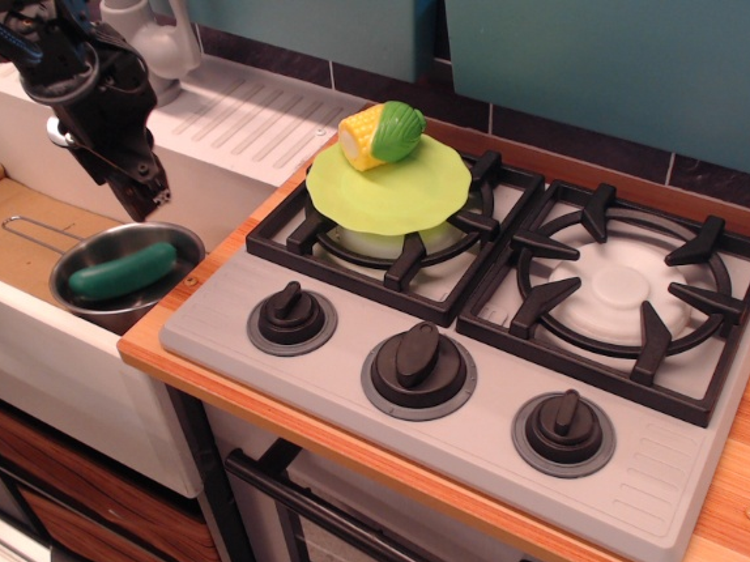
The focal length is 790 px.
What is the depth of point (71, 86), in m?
0.40
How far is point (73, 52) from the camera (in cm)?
38.8
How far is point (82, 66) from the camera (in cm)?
39.9
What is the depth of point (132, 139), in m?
0.45
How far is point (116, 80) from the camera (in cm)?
42.3
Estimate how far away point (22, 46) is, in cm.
37.3
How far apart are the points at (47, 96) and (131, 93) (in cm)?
4.8
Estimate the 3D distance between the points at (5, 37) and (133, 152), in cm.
8.8
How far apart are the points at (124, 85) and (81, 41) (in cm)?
3.7
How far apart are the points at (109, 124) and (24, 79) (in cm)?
5.0
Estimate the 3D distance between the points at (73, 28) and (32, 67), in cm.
3.2
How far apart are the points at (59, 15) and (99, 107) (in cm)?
5.9
